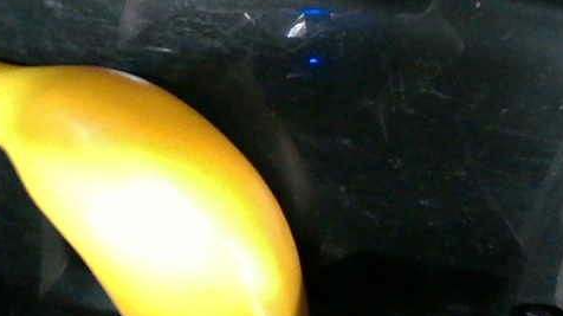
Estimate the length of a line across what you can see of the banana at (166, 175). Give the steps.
Actual size ≈ 3.7 cm
Edges: (79, 255), (216, 130)
Apparent size = √((216 − 79)² + (255 − 130)²) = 185 px
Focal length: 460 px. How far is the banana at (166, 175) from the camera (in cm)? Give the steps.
Distance from the camera = focal length × actual size / apparent size = 460 × 3.7 / 185 = 9.2 cm
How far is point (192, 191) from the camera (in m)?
0.09
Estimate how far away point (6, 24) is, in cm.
11.4
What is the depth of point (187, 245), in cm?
8.8
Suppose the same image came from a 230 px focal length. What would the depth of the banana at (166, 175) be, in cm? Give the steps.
Distance from the camera = focal length × actual size / apparent size = 230 × 3.7 / 185 = 4.6 cm
